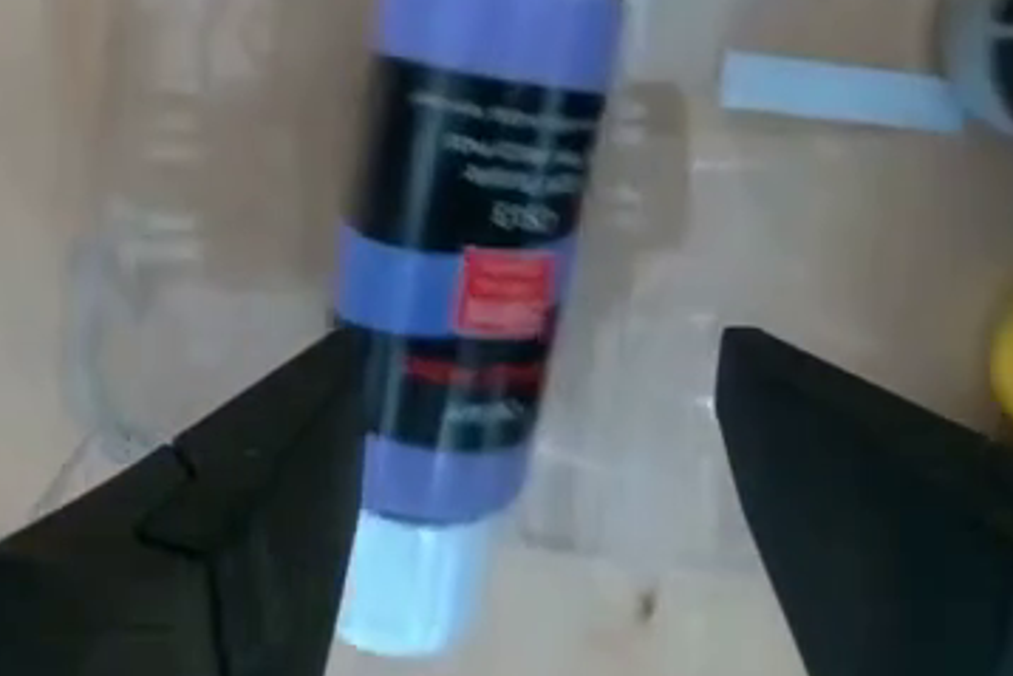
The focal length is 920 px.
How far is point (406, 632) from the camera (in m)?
0.13
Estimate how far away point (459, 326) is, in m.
0.12
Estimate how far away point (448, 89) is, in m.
0.12
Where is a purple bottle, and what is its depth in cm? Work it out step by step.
Pixel: (471, 233)
Opposite edges: (340, 293), (556, 326)
Size in pixels = √((556 − 340)² + (326 − 293)²) = 219 px
Physical size ≈ 3.0 cm
Depth = focal length × physical size / size in pixels = 920 × 3.0 / 219 = 12.6 cm
